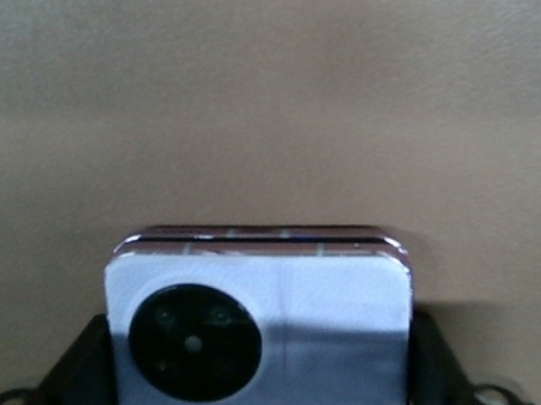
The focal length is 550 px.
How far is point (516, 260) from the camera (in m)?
0.14
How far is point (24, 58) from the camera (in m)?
0.14
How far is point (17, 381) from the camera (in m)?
0.16
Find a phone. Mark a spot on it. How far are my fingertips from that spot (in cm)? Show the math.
Where the fingertips would meet: at (264, 326), depth ~ 16.4 cm
Phone: at (257, 345), depth ~ 13.2 cm
Ahead = object depth - fingertip depth = 13.2 - 16.4 = -3.2 cm
Right of the fingertips ~ 0.1 cm
Down from the fingertips ~ -0.7 cm
Straight-line distance = sqrt(ahead**2 + right**2 + down**2) = sqrt((-3.2)**2 + 0.1**2 + (-0.7)**2) = 3.3 cm
